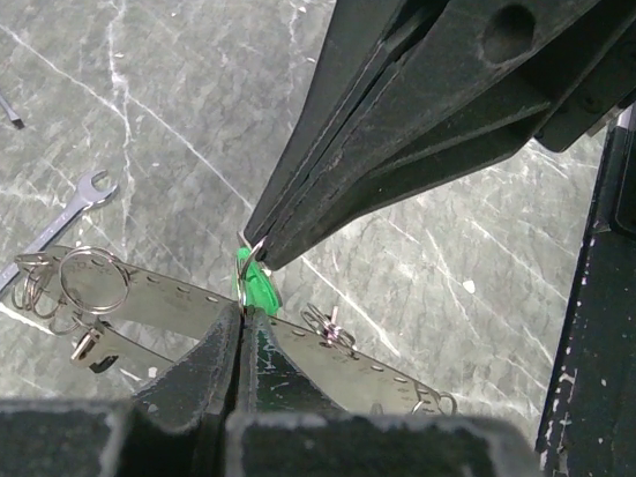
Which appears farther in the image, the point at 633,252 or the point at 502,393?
the point at 633,252

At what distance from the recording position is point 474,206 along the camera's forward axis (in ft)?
1.415

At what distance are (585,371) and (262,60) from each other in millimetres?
382

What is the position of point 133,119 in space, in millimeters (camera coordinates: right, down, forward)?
(-167, -107, 438)

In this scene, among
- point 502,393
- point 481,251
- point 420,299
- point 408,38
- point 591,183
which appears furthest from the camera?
point 591,183

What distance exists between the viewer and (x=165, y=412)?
0.071 meters

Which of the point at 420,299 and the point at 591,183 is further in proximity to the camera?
the point at 591,183

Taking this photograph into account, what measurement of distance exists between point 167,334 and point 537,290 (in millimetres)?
282

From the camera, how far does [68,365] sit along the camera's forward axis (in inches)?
12.98

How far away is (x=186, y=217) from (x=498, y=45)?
336mm

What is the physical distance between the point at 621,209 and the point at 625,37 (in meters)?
0.374

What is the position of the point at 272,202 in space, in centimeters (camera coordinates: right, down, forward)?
(-1.2, -0.9, 12.5)

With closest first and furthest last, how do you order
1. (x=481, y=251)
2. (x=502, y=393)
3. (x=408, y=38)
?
(x=408, y=38)
(x=502, y=393)
(x=481, y=251)

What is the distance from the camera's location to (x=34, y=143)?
0.414 metres

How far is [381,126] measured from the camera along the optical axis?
4.14 inches

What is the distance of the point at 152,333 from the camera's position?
1.141 feet

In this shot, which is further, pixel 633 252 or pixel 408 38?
pixel 633 252

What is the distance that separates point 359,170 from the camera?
0.112m

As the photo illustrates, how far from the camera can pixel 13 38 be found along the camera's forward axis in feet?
1.546

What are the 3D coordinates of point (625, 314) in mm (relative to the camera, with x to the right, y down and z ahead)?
(229, 58, 394)

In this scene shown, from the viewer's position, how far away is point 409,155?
0.121 meters

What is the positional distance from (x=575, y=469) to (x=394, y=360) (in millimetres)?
133

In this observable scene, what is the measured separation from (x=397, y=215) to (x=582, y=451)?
0.209 metres
